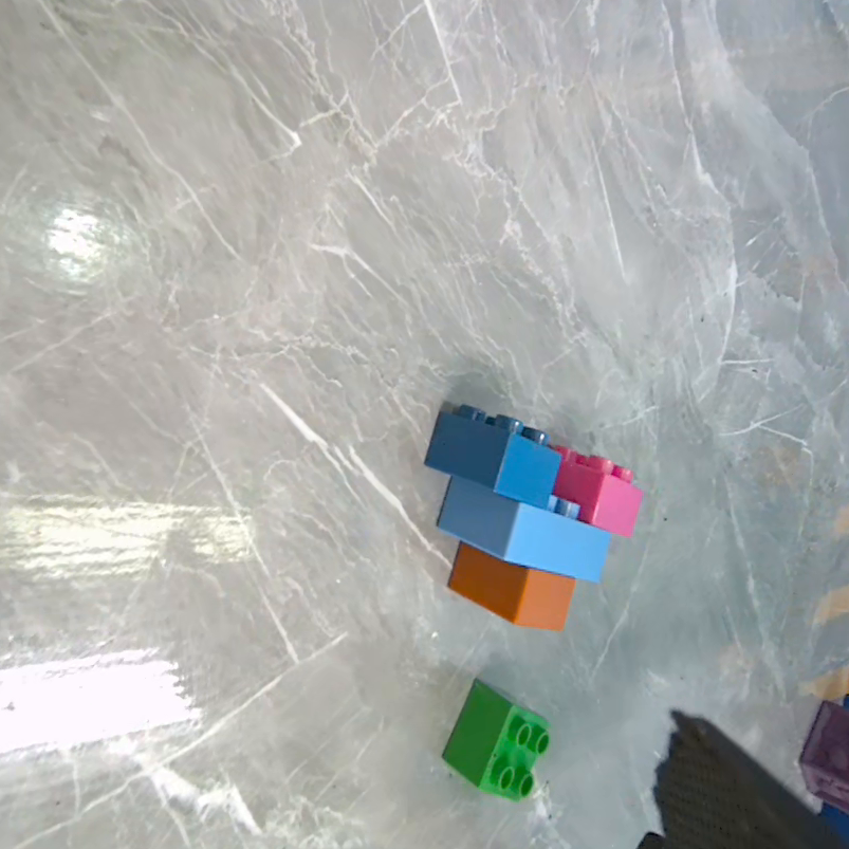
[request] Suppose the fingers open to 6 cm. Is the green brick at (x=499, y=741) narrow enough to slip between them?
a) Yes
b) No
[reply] a
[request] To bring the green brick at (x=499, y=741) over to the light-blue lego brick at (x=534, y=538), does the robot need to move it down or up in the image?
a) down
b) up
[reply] b
